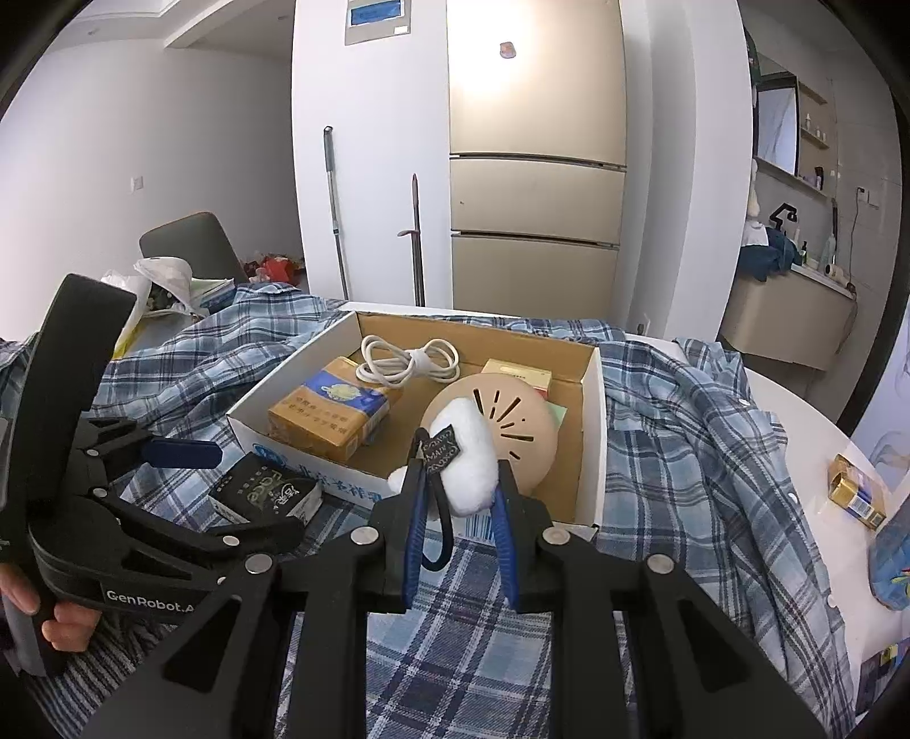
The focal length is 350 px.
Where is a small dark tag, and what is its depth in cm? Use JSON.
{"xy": [441, 450], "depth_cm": 11.3}
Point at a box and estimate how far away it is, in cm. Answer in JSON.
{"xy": [570, 491], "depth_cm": 21.1}
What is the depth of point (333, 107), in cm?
123.1
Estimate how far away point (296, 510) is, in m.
0.173
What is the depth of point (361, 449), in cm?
24.2
